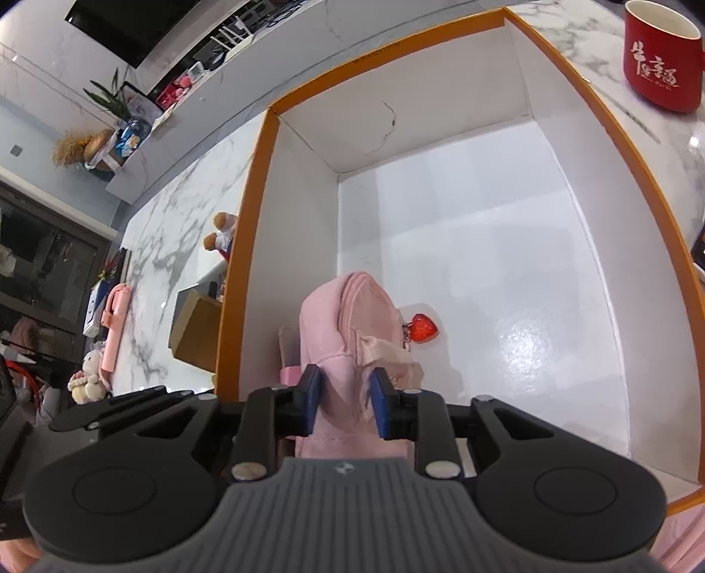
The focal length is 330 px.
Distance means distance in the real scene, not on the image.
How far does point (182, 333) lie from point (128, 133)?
2320 mm

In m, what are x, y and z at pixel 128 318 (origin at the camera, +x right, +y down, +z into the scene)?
(-0.423, 0.042, 0.532)

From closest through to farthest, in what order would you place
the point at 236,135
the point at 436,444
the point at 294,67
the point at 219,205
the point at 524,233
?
the point at 436,444, the point at 524,233, the point at 219,205, the point at 236,135, the point at 294,67

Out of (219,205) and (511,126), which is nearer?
(511,126)

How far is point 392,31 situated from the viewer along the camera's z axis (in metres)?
1.177

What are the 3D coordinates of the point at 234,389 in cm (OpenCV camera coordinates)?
(-6.1, 5.0, 16.5)

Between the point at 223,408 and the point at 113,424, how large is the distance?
11.3cm

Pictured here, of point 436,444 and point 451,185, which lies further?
point 451,185

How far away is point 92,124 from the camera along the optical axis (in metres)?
1.680

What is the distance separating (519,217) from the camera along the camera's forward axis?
218 mm

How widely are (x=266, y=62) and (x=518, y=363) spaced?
5.852 ft

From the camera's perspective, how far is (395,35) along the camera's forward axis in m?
1.148

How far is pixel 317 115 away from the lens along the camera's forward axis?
25.4cm

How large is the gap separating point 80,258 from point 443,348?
3.033 m

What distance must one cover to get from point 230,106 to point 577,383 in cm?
200.3

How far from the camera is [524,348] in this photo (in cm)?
18.9

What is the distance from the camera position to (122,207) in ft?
7.671

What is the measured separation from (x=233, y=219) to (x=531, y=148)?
267 mm

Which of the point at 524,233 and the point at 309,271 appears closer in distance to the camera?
the point at 524,233

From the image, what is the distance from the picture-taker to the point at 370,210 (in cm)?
29.5

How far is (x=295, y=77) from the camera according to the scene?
4.734ft

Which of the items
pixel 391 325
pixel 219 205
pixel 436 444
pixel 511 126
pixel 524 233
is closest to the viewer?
pixel 436 444

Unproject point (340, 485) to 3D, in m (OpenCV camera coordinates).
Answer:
(-0.001, 0.032, 0.050)
